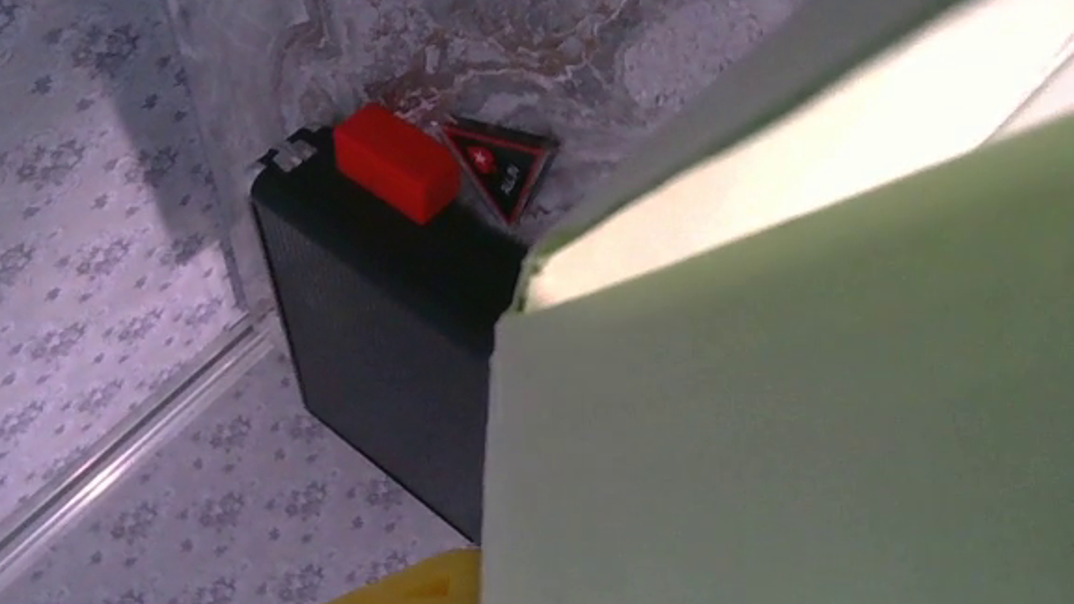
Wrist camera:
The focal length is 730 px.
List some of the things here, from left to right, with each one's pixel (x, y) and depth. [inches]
- red block: [385, 153]; 14.2 in
- black box: [388, 319]; 15.1 in
- black red triangle: [508, 166]; 13.2 in

